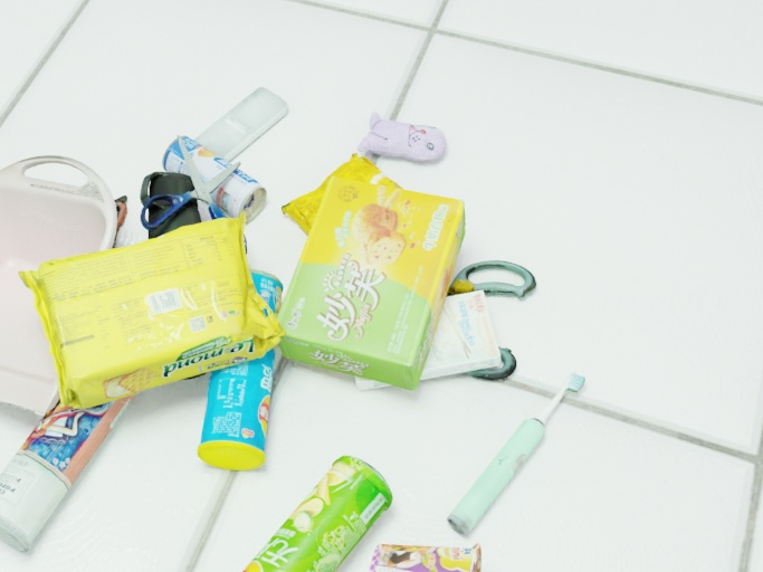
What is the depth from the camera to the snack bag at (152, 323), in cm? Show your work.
Edges: (47, 340), (252, 280)
Physical size across the line of sight ≈ 22.0 cm
Apparent size = sqrt((252 - 47)^2 + (340 - 280)^2) = 214 px
Focal length ≈ 1030 px
Distance from the camera = focal length * physical size / apparent size = 1030 * 22.0 / 214 = 105.9 cm
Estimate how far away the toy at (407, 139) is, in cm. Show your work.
Edges: (366, 133), (446, 152)
Physical size across the line of sight ≈ 10.3 cm
Apparent size = sqrt((446 - 366)^2 + (152 - 133)^2) = 82 px
Distance from the camera = focal length * physical size / apparent size = 1030 * 10.3 / 82 = 129.4 cm
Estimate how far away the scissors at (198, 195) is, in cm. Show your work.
Edges: (180, 136), (180, 228)
Physical size across the line of sight ≈ 10.7 cm
Apparent size = 228 - 136 = 92 px
Distance from the camera = focal length * physical size / apparent size = 1030 * 10.7 / 92 = 119.8 cm
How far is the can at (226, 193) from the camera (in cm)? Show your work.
Edges: (170, 143), (260, 213)
Physical size across the line of sight ≈ 14.2 cm
Apparent size = sqrt((260 - 170)^2 + (213 - 143)^2) = 114 px
Distance from the camera = focal length * physical size / apparent size = 1030 * 14.2 / 114 = 128.3 cm
